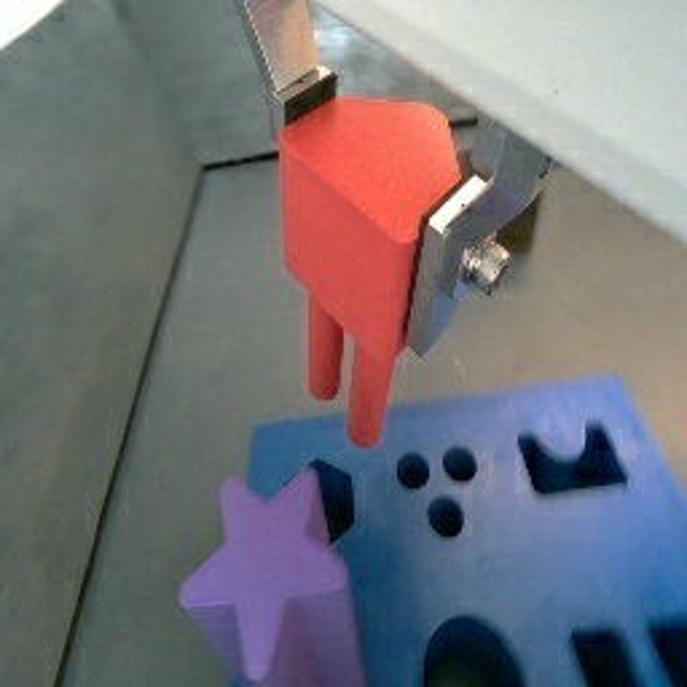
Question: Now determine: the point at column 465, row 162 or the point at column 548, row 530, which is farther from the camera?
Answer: The point at column 465, row 162

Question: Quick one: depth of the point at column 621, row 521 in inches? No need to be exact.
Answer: About 8 inches

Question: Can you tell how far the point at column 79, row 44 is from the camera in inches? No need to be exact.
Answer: About 19 inches

